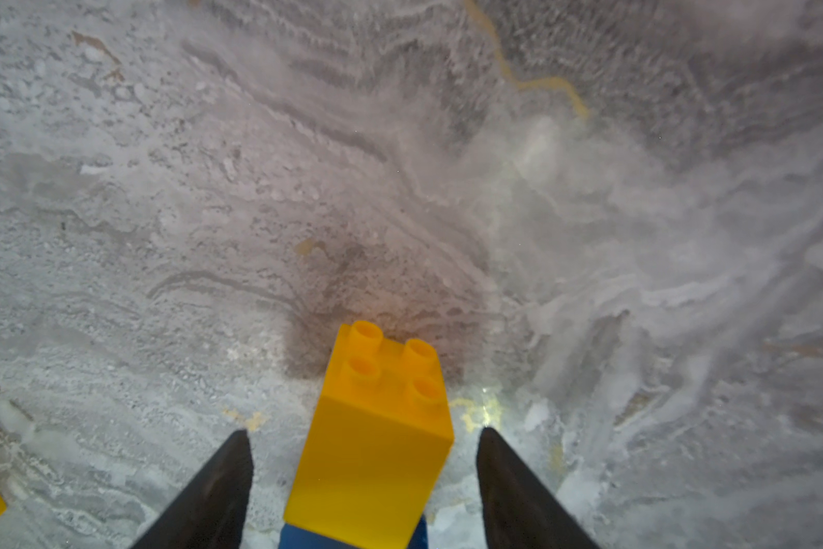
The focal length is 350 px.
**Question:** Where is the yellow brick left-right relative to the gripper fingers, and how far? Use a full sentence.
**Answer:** Centering the tool tip on the yellow brick calls for a sideways translation of 5 mm right.

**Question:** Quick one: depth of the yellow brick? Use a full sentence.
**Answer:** From the viewpoint of this photo, the yellow brick is 80 mm away.

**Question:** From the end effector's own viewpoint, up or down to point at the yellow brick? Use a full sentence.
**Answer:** To line up on the yellow brick, the camera view shows the gripper should go up.

